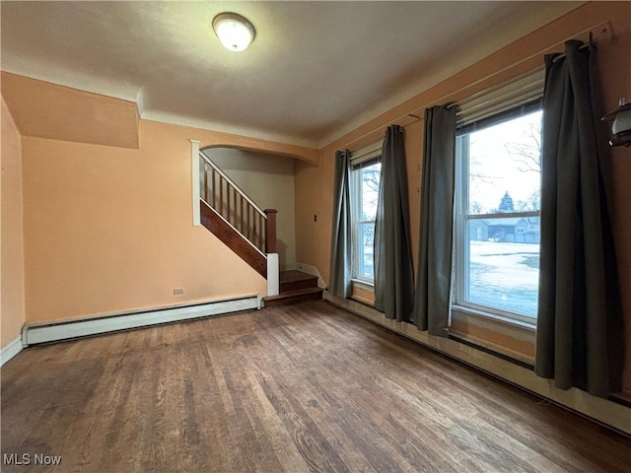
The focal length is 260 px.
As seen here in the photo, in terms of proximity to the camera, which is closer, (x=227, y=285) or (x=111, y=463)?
(x=111, y=463)

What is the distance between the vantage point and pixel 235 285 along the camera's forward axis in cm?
376

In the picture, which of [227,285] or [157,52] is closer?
[157,52]

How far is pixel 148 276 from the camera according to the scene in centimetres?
325

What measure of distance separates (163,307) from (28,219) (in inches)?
64.7

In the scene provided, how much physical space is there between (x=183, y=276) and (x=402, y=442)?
307 centimetres

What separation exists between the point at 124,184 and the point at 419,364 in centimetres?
377

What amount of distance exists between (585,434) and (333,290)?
2.73 meters

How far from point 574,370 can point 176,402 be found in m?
2.54

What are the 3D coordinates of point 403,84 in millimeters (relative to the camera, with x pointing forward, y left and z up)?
(2672, -911, 1573)

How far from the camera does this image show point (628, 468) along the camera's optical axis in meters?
1.26

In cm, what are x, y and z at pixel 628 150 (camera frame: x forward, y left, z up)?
(144, -175, 48)

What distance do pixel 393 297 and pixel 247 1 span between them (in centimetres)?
278

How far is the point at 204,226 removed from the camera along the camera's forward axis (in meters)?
3.60

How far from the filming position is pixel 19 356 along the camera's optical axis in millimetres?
2463

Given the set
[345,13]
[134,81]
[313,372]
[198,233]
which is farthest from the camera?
[198,233]

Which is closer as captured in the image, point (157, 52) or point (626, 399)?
point (626, 399)

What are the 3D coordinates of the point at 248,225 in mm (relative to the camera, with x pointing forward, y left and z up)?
(4527, 1165, 198)

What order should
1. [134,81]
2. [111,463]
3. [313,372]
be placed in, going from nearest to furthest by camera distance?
1. [111,463]
2. [313,372]
3. [134,81]

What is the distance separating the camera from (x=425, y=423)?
1.56 metres

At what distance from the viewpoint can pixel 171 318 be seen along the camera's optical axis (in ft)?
10.9

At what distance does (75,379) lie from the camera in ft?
6.72

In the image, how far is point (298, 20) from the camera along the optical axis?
182 centimetres
